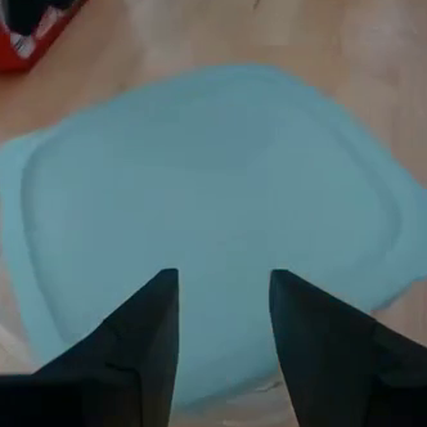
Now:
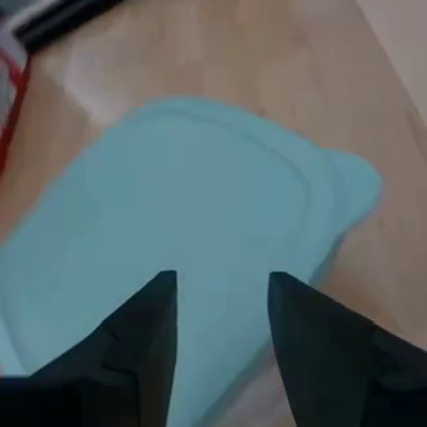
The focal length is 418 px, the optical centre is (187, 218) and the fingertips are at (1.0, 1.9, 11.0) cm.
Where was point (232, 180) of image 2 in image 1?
[309, 178]
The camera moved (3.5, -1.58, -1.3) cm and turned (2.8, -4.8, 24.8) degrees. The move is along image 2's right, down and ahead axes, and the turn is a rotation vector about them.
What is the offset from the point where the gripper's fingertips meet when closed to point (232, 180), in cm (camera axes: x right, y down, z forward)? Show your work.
Same point in image 1: (309, 178)
Lens distortion: small
Without the rotation = (309, 178) rotated by (-2.8, 4.8, -24.8) degrees = (321, 141)
Parallax in x = 321 - 232 = 89 px
Pixels from centre = 321 - 187 = 134 px
Depth = (focal length * move right - pixels from centre * move ahead) / parallax = (418 * 3.5 - 134 * (-1.3)) / 89 = (1463 - (-174.2)) / 89 = 1637.2 / 89 = 18.4 cm
Right of the camera = (x - centre x) * depth / focal length = (232 - 187) * 18.4 / 418 = 2.0 cm
Down from the camera = (y - centre y) * depth / focal length = (180 - 218) * 18.4 / 418 = -1.7 cm
From the fingertips = (right, down, depth) - fingertips = (2.0, -1.7, 18.4) - (1.0, 1.9, 11.0) = (1.0, -3.6, 7.4) cm
Would the fingertips close on that exact spot? no
